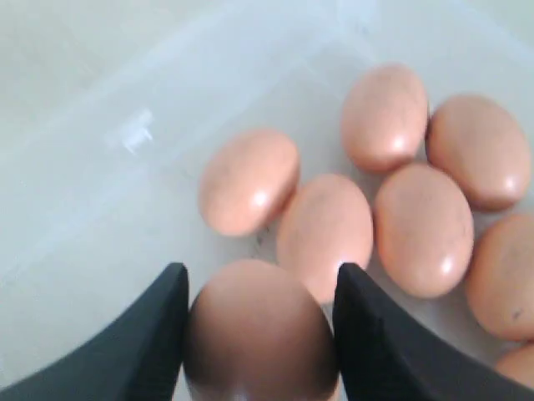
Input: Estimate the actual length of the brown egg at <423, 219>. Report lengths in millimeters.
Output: 60 mm
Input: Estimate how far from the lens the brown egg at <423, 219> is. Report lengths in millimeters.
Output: 181 mm
